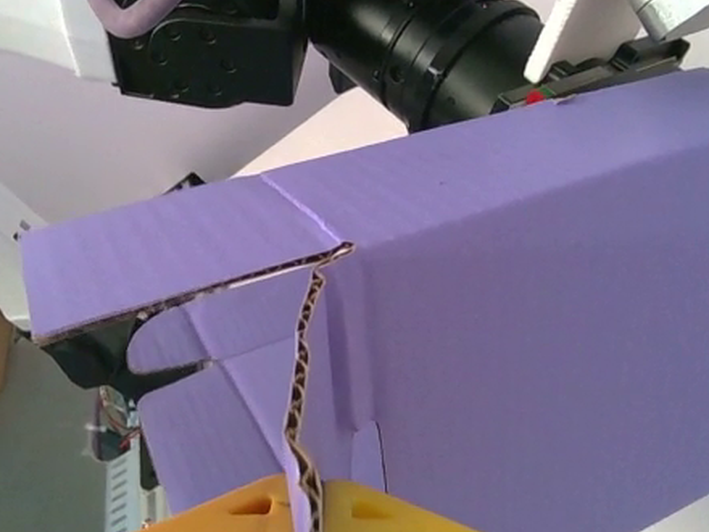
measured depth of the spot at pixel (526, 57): 234 mm
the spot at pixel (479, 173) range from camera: 145 mm
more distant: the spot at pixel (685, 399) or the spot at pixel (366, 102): the spot at pixel (366, 102)
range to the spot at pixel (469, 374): 142 mm
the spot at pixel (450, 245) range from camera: 128 mm
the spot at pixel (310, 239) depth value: 125 mm
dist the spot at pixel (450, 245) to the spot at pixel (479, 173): 26 mm
